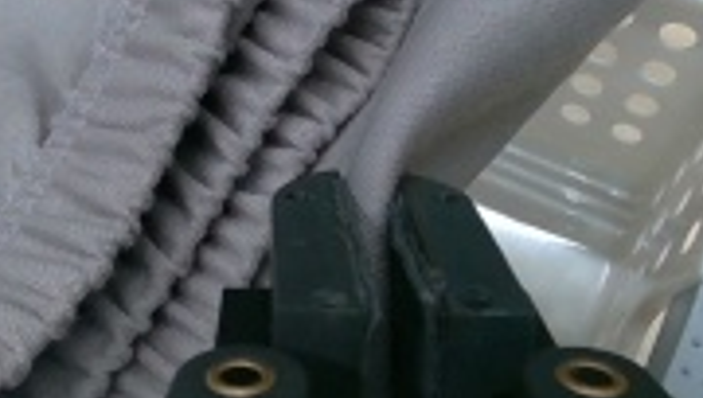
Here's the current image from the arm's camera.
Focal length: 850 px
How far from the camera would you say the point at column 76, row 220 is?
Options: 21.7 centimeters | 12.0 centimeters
12.0 centimeters
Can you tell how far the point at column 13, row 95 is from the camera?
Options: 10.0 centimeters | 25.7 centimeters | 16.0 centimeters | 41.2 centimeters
16.0 centimeters
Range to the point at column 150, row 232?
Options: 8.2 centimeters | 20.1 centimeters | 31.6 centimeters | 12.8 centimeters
12.8 centimeters
